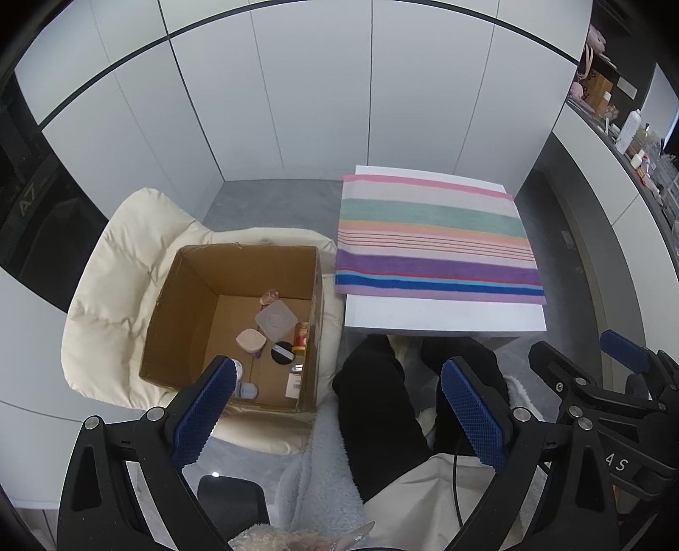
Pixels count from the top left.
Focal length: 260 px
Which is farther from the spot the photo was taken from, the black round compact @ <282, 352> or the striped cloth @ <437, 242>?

The striped cloth sits farther back.

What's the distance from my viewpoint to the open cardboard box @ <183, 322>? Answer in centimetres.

Close to 48.7 centimetres.

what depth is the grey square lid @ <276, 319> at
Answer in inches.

Estimated at 22.5 inches.

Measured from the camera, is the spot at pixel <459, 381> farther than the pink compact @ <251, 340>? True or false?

False

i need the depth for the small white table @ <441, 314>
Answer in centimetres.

It's 56.0 centimetres away.

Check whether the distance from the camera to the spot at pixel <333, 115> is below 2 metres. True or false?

True

